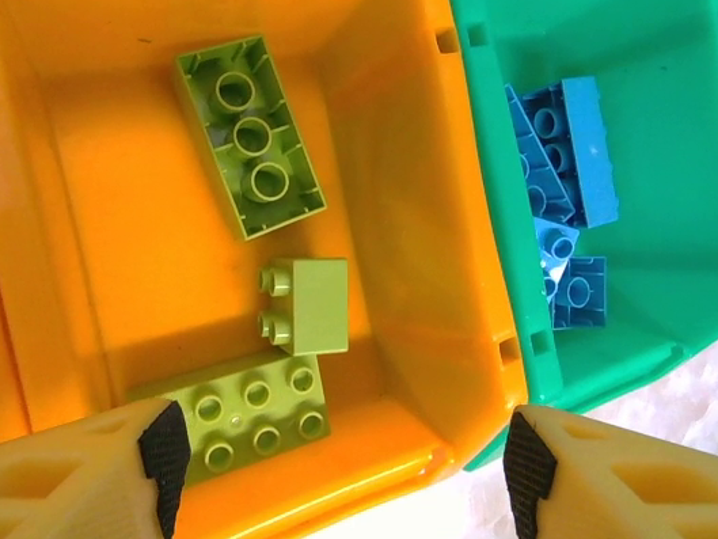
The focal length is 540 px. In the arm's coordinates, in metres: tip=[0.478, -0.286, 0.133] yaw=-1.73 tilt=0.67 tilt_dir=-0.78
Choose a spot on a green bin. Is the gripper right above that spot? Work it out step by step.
Green bin: pixel (676, 67)
Going straight down, the gripper lands at: (218, 347)
Offset right in the image: about 0.160 m
Offset up in the image: about 0.108 m
Image right, in the arm's axes = (cos(yaw), sin(yaw)) = (cos(-1.73), sin(-1.73)) = (-0.159, -0.987)
Image up, in the arm's axes = (-sin(yaw), cos(yaw)) = (0.987, -0.159)
Move = offset right * image right + offset up * image up = 0.160 * (-0.159, -0.987) + 0.108 * (0.987, -0.159) = (0.081, -0.175) m
New position = tip + move = (0.478, -0.286) + (0.081, -0.175) = (0.559, -0.461) m
Distance to move = sqrt(0.081^2 + (-0.175)^2) = 0.193 m
Lined up (within 0.02 m)? 0.193 >= 0.02, so no
